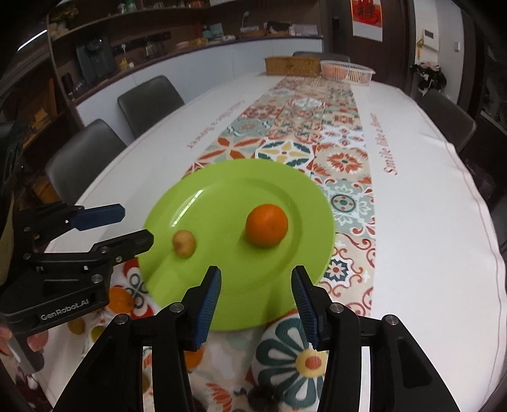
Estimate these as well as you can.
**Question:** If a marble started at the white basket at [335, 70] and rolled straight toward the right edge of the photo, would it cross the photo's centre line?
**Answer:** no

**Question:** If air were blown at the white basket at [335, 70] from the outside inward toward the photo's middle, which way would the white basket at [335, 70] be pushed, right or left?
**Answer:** left

